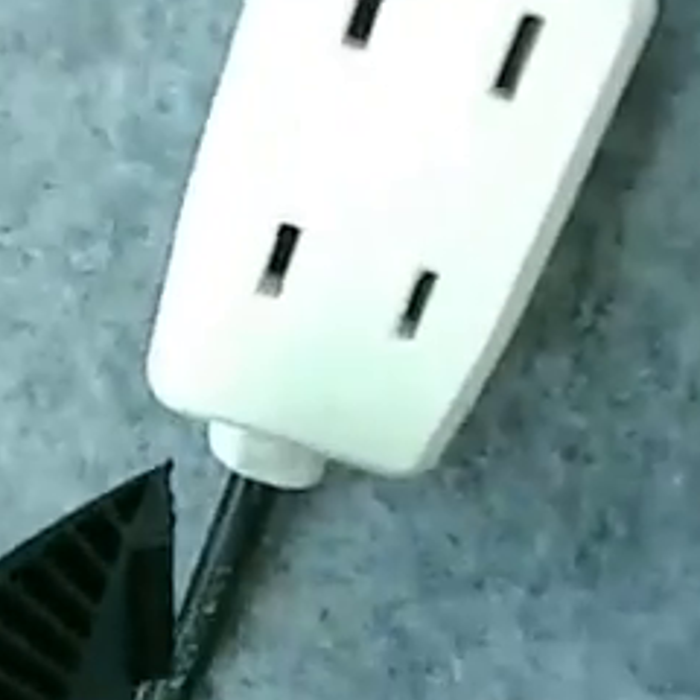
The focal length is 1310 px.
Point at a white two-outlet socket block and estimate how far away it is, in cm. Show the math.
Pixel: (401, 156)
Edge pixels: (208, 122), (551, 246)
Size in pixels = √((551 - 208)² + (246 - 122)²) = 365 px
Real size ≈ 3.1 cm
Depth = focal length × real size / size in pixels = 1310 × 3.1 / 365 = 11.1 cm
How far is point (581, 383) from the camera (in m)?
0.133
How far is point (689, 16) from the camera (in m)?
0.118
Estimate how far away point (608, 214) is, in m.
0.125
